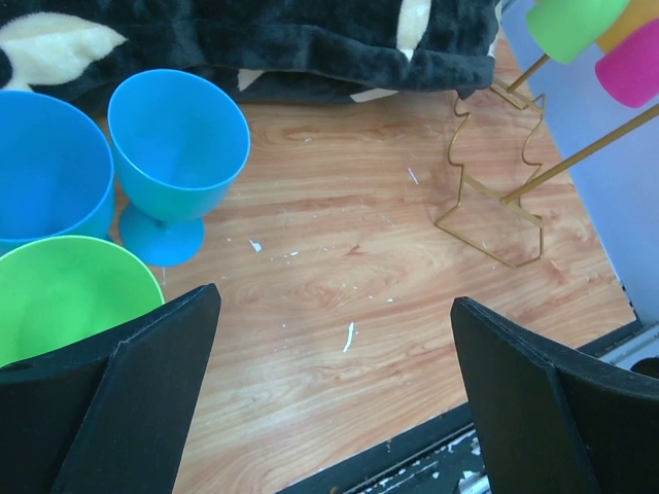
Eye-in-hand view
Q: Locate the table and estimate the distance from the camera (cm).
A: (340, 257), 46 cm
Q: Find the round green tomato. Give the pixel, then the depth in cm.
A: I don't see a round green tomato.
